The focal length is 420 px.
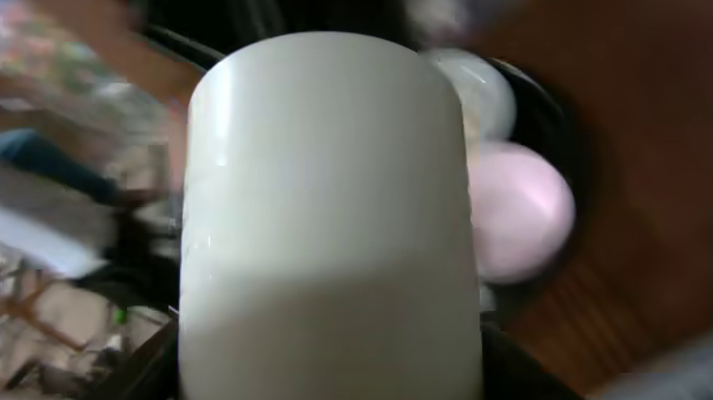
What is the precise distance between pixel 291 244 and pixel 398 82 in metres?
0.04

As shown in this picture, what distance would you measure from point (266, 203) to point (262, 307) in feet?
0.05

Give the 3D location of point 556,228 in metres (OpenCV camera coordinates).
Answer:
(0.159, 0.023, 0.346)

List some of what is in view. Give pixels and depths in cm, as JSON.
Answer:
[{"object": "cream cup", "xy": [328, 219], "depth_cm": 6.8}]

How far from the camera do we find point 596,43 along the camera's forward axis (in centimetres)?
45.3

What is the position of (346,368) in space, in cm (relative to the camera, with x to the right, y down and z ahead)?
(-0.2, 2.5, 6.3)

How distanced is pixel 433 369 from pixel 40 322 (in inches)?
89.56

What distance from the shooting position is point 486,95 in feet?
1.55

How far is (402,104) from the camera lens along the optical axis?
0.254 ft

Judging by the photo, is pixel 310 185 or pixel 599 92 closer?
pixel 310 185

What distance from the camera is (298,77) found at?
2.87 inches

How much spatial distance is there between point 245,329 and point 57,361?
2.08 meters

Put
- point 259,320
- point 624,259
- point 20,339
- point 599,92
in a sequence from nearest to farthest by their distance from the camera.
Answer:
point 259,320 → point 624,259 → point 599,92 → point 20,339

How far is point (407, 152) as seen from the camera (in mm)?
76

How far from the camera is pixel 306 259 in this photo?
0.07m

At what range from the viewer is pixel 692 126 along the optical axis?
37.2cm

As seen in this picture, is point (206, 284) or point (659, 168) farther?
point (659, 168)

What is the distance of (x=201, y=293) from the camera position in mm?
72
